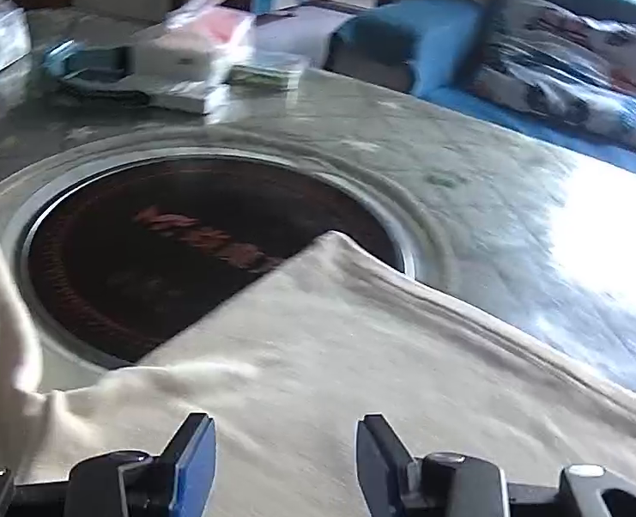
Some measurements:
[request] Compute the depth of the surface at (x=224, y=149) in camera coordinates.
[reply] Roughly 50.1cm.
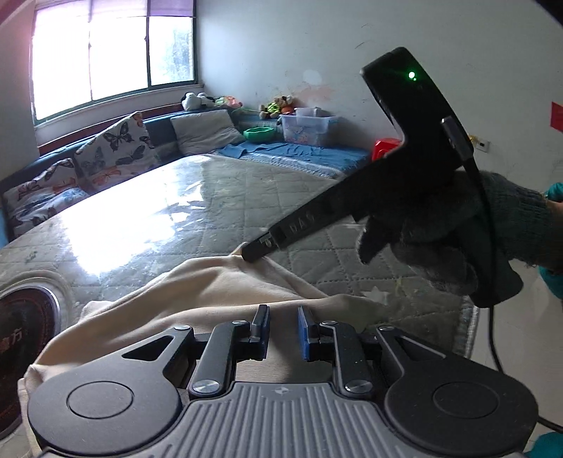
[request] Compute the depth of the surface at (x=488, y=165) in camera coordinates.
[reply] Roughly 137.3cm.
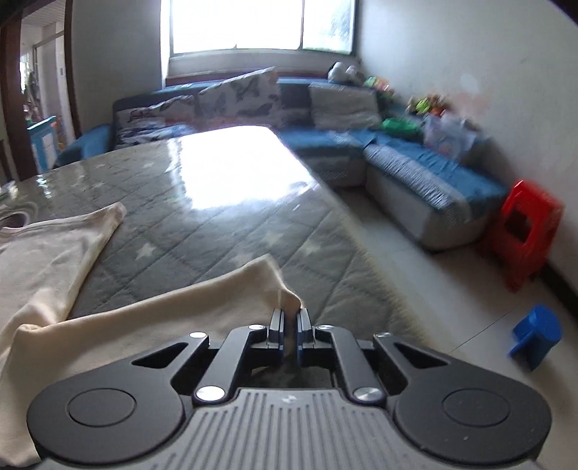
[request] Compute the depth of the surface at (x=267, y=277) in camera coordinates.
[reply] Roughly 17.1cm.
